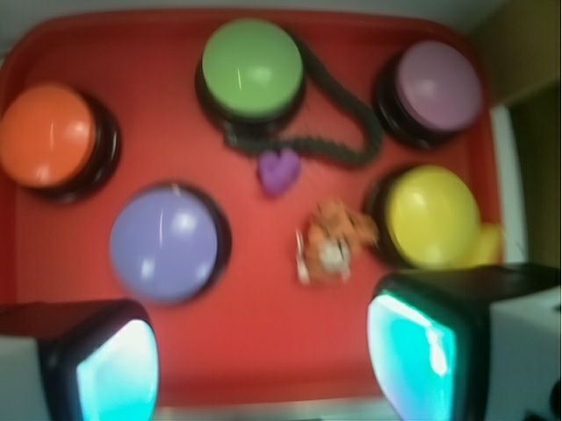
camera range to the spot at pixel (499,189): 231mm
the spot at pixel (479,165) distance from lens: 238mm
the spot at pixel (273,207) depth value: 227mm
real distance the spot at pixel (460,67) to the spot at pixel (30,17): 354mm
